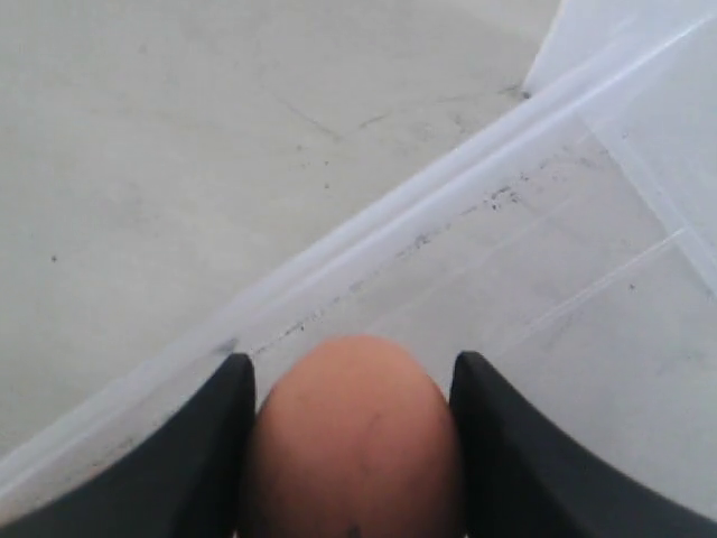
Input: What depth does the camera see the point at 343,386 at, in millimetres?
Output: 95
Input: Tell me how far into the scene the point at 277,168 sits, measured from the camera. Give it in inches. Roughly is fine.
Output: 7
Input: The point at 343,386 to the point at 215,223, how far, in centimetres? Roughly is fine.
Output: 9
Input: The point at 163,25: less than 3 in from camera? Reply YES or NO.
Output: NO
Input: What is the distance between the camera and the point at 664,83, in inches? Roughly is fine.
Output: 6
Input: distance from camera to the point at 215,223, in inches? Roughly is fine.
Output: 7
